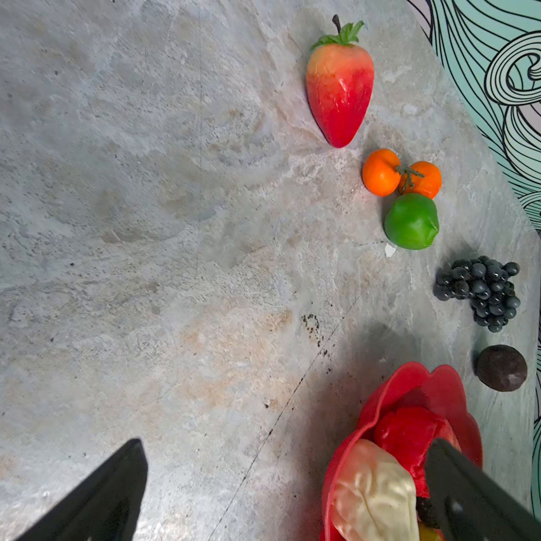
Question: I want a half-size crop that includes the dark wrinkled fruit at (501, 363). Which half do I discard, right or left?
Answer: left

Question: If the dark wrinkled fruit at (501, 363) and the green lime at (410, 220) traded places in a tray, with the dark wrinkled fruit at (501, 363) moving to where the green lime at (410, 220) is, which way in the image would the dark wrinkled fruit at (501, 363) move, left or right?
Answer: left

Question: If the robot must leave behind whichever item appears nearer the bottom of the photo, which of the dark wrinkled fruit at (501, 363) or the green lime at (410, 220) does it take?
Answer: the green lime

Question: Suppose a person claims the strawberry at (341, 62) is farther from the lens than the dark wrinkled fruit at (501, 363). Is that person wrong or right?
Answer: wrong

